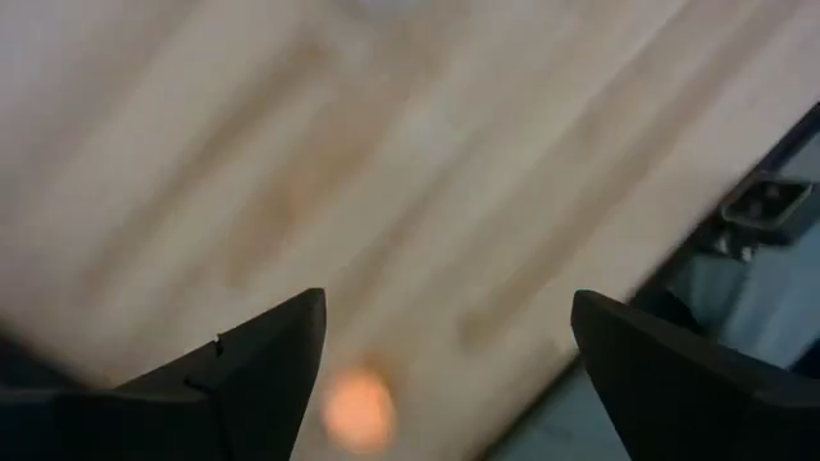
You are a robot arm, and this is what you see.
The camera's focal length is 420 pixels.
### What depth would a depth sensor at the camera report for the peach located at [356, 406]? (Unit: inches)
11.6

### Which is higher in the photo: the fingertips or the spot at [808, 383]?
the fingertips

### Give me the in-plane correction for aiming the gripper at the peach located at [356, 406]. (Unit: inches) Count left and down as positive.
(+2.0, +6.3)

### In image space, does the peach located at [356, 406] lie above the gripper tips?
no

